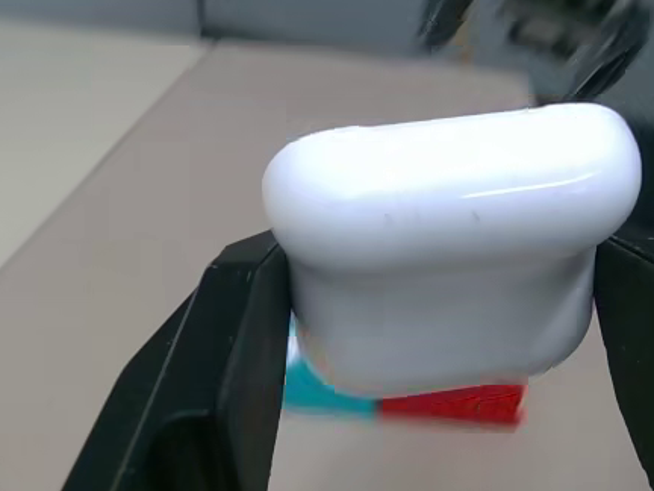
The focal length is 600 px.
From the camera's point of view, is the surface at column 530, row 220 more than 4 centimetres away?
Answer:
yes
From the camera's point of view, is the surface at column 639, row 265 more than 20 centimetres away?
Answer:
no
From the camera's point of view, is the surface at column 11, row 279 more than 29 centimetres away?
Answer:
yes
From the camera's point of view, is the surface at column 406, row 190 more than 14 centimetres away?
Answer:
no
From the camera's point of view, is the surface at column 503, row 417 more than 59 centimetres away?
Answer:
no
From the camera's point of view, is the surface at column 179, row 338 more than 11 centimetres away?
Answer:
no
